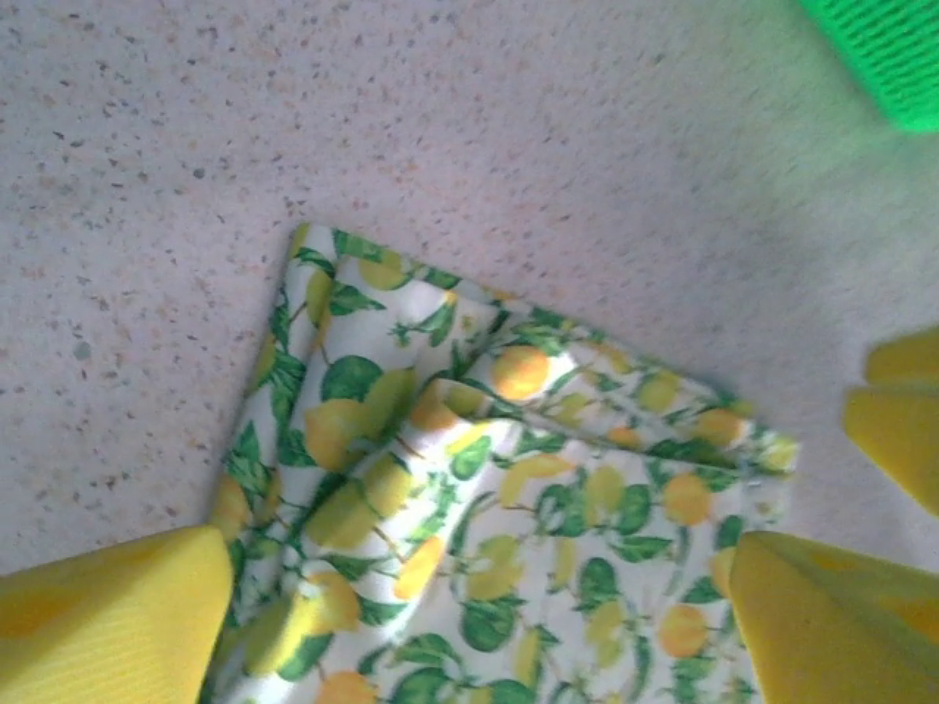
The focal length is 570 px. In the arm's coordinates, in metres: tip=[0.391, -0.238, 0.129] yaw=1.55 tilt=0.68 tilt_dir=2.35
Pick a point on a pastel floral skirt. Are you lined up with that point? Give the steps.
Pastel floral skirt: pixel (480, 505)
Spot straight below the gripper: (340, 468)
Offset right in the picture ≈ 0.051 m
Offset up in the picture ≈ -0.020 m
Picture right, in the arm's axes = (cos(yaw), sin(yaw)) = (cos(1.55), sin(1.55)) = (0.021, 1.000)
Picture up, in the arm's axes = (-sin(yaw), cos(yaw)) = (-1.000, 0.021)
Move = offset right * picture right + offset up * picture up = 0.051 * (0.021, 1.000) + (-0.020) * (-1.000, 0.021) = (0.021, 0.051) m
New position = tip + move = (0.391, -0.238) + (0.021, 0.051) = (0.412, -0.187) m
Length of the move = sqrt(0.021^2 + 0.051^2) = 0.055 m
Lined up (within 0.02 m)? 0.055 >= 0.02, so no
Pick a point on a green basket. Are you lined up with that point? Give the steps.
Green basket: pixel (885, 37)
Spot straight below the gripper: (340, 468)
Offset right in the picture ≈ 0.265 m
Offset up in the picture ≈ 0.187 m
Picture right, in the arm's axes = (cos(yaw), sin(yaw)) = (cos(1.55), sin(1.55)) = (0.021, 1.000)
Picture up, in the arm's axes = (-sin(yaw), cos(yaw)) = (-1.000, 0.021)
Move = offset right * picture right + offset up * picture up = 0.265 * (0.021, 1.000) + 0.187 * (-1.000, 0.021) = (-0.181, 0.269) m
New position = tip + move = (0.391, -0.238) + (-0.181, 0.269) = (0.210, 0.031) m
Length of the move = sqrt((-0.181)^2 + 0.269^2) = 0.324 m
Lined up (within 0.02 m)? 0.324 >= 0.02, so no
